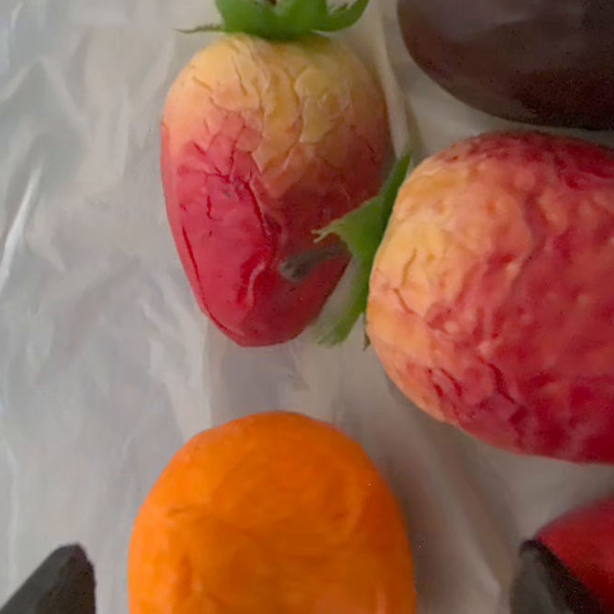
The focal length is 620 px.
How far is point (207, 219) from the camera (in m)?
0.13
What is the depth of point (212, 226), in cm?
12.9
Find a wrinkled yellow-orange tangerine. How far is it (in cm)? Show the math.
Location: (270, 538)
Endpoints: (130, 605), (411, 558)
Span in pixels = √((411 − 130)² + (605 − 558)²) = 285 px
Real span ≈ 5.2 cm
Depth = focal length × real span ÷ span in pixels = 620 × 5.2 ÷ 285 = 11.3 cm
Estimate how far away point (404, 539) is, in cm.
11.9
